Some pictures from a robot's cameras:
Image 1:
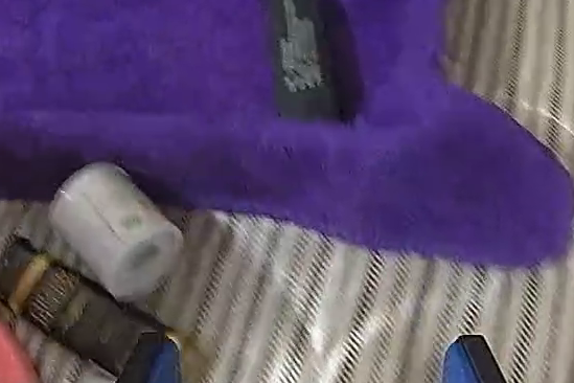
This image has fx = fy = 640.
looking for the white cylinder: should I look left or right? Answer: left
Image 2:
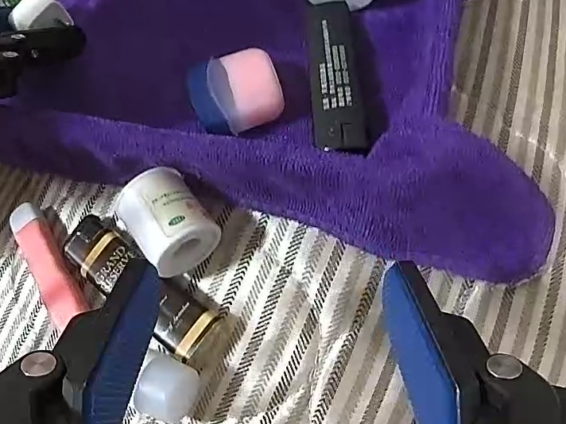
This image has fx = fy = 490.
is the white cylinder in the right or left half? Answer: left
